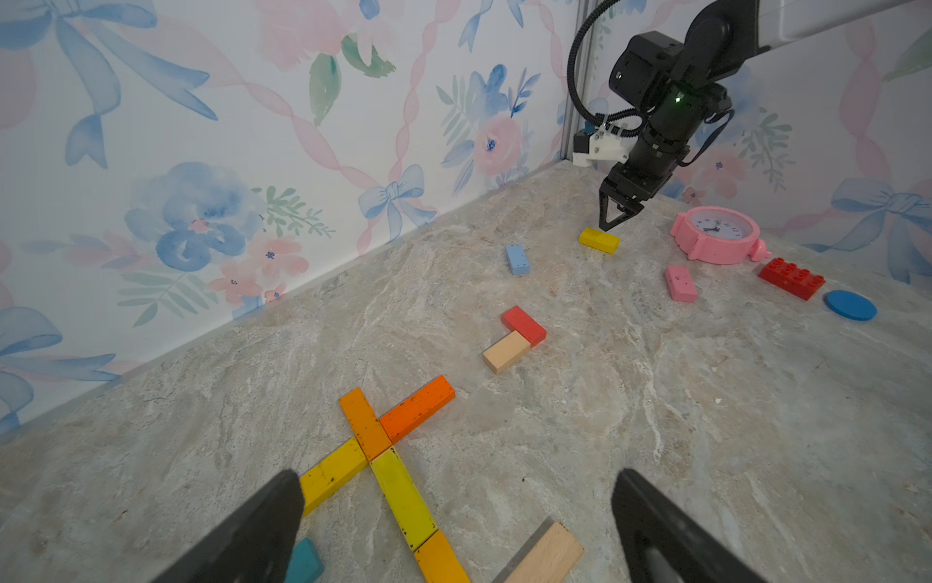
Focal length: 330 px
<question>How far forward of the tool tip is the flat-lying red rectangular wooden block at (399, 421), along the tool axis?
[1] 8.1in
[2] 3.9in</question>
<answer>[1] 8.1in</answer>
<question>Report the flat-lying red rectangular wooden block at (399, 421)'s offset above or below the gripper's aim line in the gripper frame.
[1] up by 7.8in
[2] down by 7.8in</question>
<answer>[2] down by 7.8in</answer>
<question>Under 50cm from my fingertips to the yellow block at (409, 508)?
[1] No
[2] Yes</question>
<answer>[2] Yes</answer>
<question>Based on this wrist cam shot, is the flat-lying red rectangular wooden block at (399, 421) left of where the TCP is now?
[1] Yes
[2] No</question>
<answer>[1] Yes</answer>
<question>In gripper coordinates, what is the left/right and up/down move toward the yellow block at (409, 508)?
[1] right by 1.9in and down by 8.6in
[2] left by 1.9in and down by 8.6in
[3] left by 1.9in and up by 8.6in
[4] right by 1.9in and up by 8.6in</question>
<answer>[2] left by 1.9in and down by 8.6in</answer>
